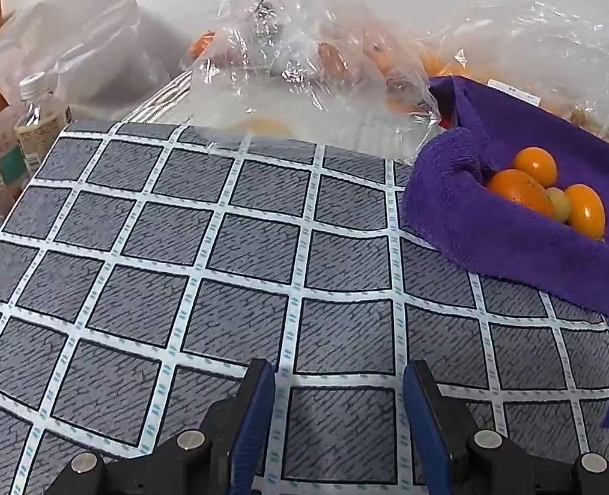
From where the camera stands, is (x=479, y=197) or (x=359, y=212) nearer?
(x=479, y=197)

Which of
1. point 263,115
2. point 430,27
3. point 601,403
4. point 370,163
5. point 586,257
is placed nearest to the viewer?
point 601,403

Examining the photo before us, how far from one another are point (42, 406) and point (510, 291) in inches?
8.29

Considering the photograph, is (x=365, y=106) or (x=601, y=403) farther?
(x=365, y=106)

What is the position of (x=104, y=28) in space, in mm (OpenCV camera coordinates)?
(-225, -242, 310)

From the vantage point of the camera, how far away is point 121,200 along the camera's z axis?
173 mm

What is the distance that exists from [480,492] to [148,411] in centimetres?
10.3

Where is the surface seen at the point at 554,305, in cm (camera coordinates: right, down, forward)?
(12.7, 2.8, 15.6)

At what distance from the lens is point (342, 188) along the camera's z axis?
196 mm

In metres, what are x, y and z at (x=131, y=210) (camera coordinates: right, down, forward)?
(-0.086, -0.019, 0.170)

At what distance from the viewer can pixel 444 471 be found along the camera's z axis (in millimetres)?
65

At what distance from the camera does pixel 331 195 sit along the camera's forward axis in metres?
0.192

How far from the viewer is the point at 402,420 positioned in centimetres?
11.2

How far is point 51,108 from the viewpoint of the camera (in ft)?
0.909

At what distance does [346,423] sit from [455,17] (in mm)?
447

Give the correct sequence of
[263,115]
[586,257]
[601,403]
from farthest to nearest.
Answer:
[263,115]
[586,257]
[601,403]

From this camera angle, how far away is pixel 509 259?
15.7 centimetres

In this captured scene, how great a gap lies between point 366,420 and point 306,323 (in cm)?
4.4

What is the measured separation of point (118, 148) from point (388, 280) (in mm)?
168

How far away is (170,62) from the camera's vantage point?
1.531ft

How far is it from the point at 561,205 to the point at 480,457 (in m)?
0.182

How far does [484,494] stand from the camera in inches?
2.19
